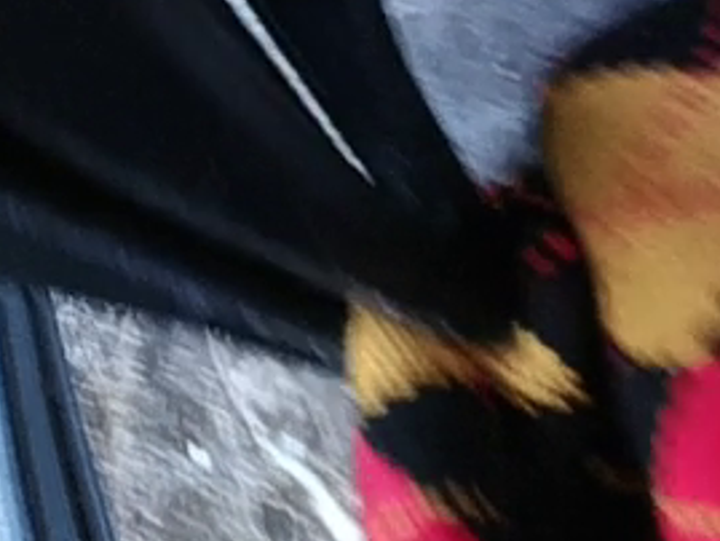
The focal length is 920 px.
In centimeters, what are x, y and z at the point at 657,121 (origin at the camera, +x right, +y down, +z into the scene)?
(3.2, -1.6, 9.5)

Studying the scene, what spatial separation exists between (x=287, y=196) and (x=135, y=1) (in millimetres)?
25

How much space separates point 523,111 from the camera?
13.4 centimetres

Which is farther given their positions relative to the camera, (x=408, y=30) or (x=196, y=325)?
(x=408, y=30)

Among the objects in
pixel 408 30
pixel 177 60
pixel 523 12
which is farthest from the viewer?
pixel 408 30

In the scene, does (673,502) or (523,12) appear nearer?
(673,502)

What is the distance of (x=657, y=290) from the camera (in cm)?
9.4

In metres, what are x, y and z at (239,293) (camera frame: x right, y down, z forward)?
(-0.014, 0.003, 0.102)

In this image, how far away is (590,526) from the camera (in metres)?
0.096

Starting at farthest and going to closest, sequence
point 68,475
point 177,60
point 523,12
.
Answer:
point 68,475 → point 523,12 → point 177,60

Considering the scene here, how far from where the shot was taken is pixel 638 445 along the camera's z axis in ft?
0.308

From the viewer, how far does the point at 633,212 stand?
9.7 cm

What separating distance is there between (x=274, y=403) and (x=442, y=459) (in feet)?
0.258

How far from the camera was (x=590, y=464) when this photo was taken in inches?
3.91

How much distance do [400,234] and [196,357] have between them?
0.104 m

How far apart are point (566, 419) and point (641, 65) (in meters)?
0.041

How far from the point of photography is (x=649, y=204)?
0.095 meters

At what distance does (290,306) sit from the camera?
0.105 metres

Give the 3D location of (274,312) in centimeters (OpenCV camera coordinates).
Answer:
(-1.0, 0.5, 10.4)

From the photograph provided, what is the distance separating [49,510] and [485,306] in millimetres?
186

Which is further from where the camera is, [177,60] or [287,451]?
[287,451]

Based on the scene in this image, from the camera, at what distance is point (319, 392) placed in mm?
159

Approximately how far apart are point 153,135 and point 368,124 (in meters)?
0.036
